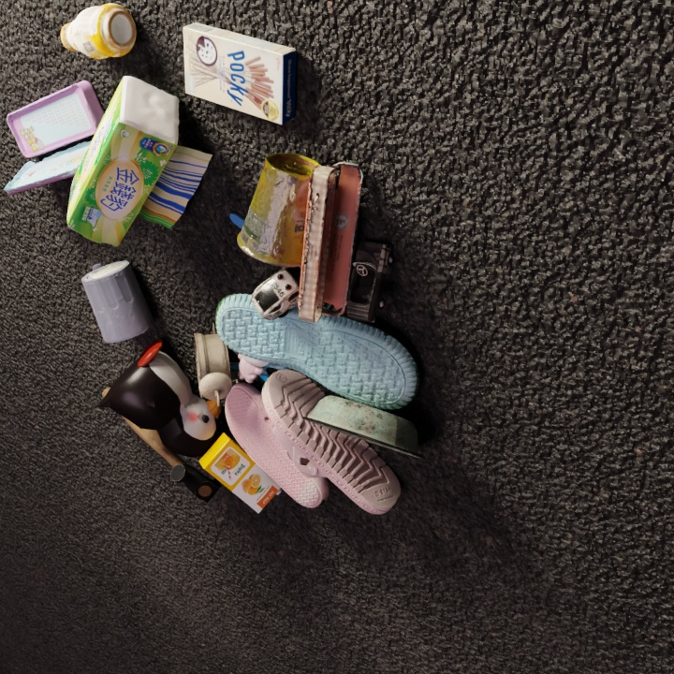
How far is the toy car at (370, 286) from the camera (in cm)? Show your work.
Edge pixels: (378, 241), (356, 319)
Physical size ≈ 9.3 cm
Size in pixels = √((378 − 356)² + (319 − 241)²) = 81 px
Focal length ≈ 860 px
Distance from the camera = focal length × physical size / size in pixels = 860 × 9.3 / 81 = 98.7 cm
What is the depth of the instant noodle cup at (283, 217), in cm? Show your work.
Edge pixels: (287, 153), (267, 263)
Physical size ≈ 13.0 cm
Size in pixels = √((287 − 267)² + (263 − 153)²) = 112 px
Distance from the camera = focal length × physical size / size in pixels = 860 × 13.0 / 112 = 99.8 cm
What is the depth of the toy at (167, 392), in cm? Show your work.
Edge pixels: (125, 368), (207, 450)
Physical size ≈ 18.0 cm
Size in pixels = √((207 − 125)² + (450 − 368)²) = 116 px
Distance from the camera = focal length × physical size / size in pixels = 860 × 18.0 / 116 = 133.4 cm
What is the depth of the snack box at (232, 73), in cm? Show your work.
Edge pixels: (183, 59), (295, 89)
Physical size ≈ 13.2 cm
Size in pixels = √((295 − 183)² + (89 − 59)²) = 116 px
Distance from the camera = focal length × physical size / size in pixels = 860 × 13.2 / 116 = 97.9 cm
